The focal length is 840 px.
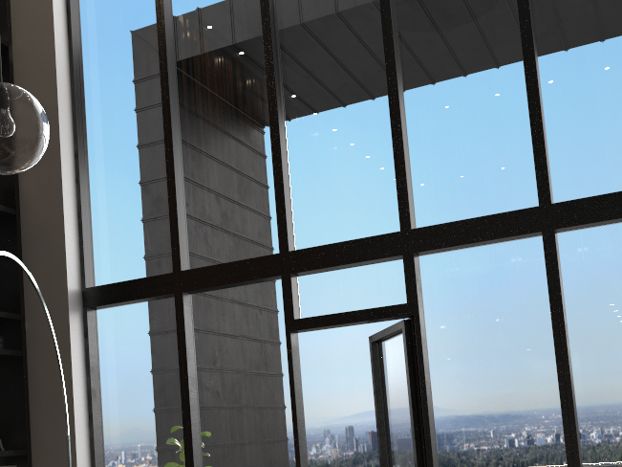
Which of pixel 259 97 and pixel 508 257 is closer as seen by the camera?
pixel 508 257

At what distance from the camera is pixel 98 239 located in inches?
255

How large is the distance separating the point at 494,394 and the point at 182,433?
2.25 m

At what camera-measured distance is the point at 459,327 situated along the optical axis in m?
5.24

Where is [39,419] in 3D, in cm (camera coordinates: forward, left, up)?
(608, 204, -138)

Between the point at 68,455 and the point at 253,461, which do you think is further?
the point at 253,461

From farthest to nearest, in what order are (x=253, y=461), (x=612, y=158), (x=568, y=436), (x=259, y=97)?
(x=259, y=97), (x=253, y=461), (x=612, y=158), (x=568, y=436)

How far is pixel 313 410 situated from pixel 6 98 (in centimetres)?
2214

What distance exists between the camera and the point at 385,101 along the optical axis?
5.74 meters

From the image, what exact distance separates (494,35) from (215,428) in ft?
10.4

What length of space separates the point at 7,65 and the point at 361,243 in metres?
3.29

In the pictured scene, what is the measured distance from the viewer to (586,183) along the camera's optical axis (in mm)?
5123

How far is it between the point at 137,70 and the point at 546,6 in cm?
301

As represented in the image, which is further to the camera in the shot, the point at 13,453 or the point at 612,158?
the point at 13,453

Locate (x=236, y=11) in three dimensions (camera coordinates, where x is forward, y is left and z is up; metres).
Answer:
(6.35, 0.55, 1.59)

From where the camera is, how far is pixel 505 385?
5062 millimetres

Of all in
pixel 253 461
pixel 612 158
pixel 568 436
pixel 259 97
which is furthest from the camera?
pixel 259 97

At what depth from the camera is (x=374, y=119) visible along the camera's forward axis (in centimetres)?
575

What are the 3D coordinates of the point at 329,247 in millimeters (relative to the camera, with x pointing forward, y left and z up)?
(5584, -119, -98)

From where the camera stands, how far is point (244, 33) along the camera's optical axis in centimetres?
629

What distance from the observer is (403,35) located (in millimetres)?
5779

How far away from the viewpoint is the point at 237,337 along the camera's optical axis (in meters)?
5.85

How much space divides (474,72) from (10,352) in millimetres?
3800
